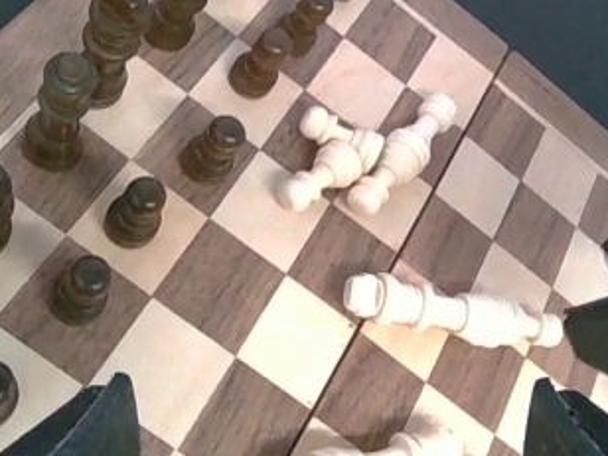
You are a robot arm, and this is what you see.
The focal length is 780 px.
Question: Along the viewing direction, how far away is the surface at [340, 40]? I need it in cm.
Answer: Roughly 28.3 centimetres.

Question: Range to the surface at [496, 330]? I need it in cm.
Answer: Roughly 25.1 centimetres.

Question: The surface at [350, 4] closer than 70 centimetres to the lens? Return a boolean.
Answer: True

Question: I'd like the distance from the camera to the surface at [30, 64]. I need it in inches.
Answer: 9.2 inches or so.

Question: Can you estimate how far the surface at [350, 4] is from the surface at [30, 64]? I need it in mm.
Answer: ~121 millimetres

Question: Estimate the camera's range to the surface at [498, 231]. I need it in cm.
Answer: It's 28.4 centimetres away.

